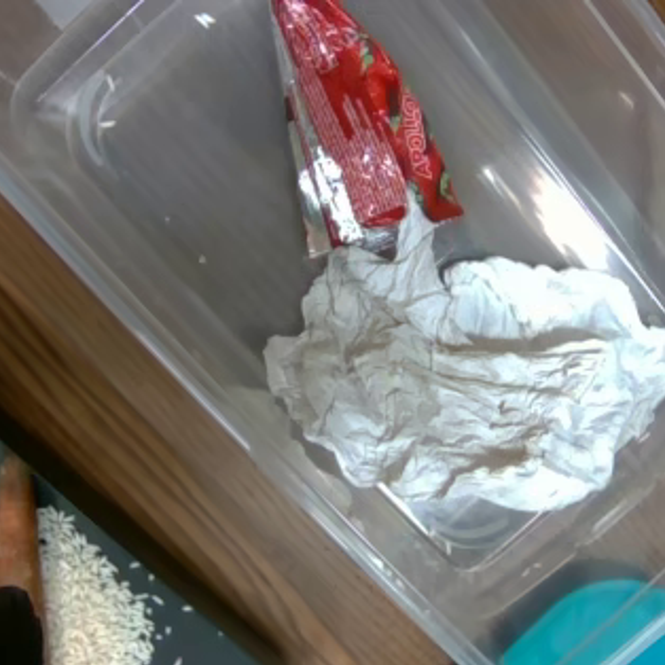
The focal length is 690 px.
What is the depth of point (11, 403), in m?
0.305
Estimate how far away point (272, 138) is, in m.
0.300
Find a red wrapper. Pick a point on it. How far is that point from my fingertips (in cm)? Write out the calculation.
Where the fingertips would meet: at (366, 627), depth ≈ 9.5 cm
Red wrapper: at (365, 151), depth ≈ 27.1 cm
Ahead = object depth − fingertip depth = 27.1 − 9.5 = 17.6 cm
Right of the fingertips ≈ -0.2 cm
Down from the fingertips ≈ -12.5 cm
Distance = √(ahead² + right² + down²) = √(17.6² + (-0.2)² + (-12.5)²) = 21.6 cm
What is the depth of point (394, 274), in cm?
28.6
